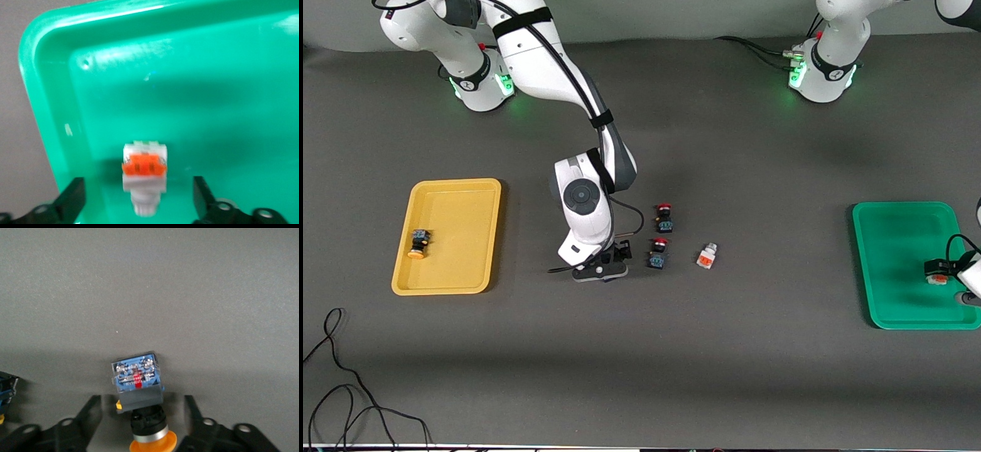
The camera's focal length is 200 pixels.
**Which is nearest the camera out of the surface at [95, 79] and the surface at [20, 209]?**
the surface at [95, 79]

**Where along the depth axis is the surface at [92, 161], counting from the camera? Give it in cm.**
19.1cm

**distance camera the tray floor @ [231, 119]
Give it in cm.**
17.6cm

